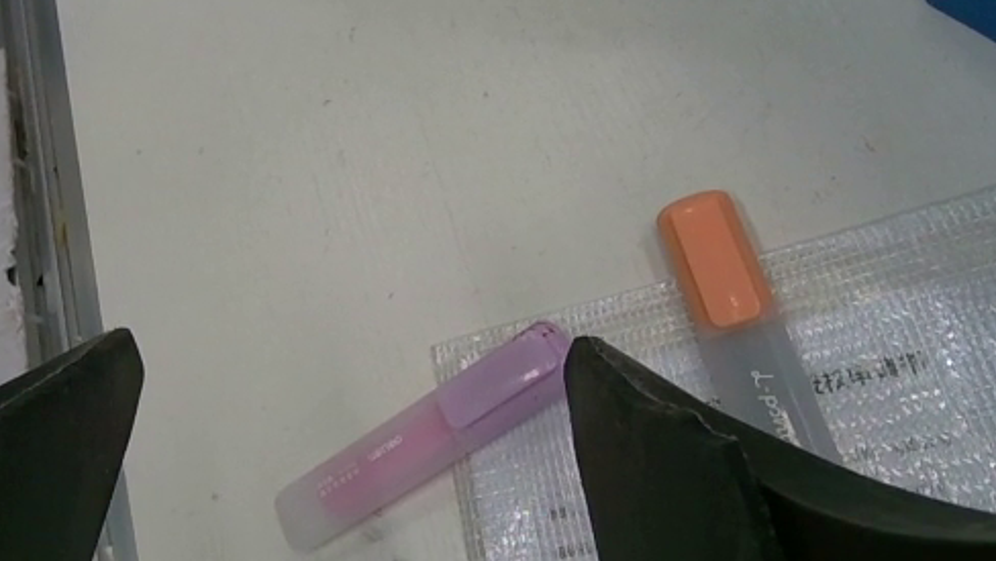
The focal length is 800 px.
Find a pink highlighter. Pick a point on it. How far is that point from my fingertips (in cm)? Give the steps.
Where the fingertips would meet: pixel (350, 356), depth ≈ 14.9 cm
Pink highlighter: pixel (423, 435), depth ≈ 26.1 cm
Forward = object depth - fingertip depth = 26.1 - 14.9 = 11.2 cm
Right of the fingertips ≈ 1.9 cm
Down from the fingertips ≈ 3.8 cm
Straight-line distance = sqrt(forward^2 + right^2 + down^2) = sqrt(11.2^2 + 1.9^2 + 3.8^2) = 12.0 cm
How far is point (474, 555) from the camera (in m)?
0.26
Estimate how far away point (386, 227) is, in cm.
31.1
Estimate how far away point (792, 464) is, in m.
0.09
